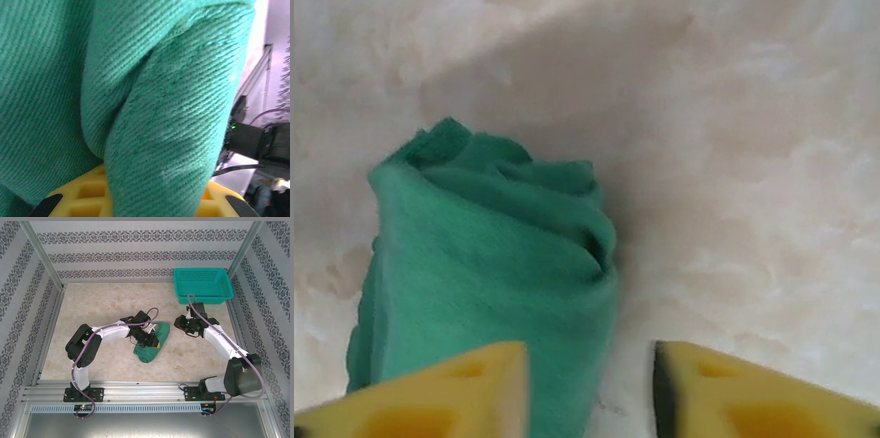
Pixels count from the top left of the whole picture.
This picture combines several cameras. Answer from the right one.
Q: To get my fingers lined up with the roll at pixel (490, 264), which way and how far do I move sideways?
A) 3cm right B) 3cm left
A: B
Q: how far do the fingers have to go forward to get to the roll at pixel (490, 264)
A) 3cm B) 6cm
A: B
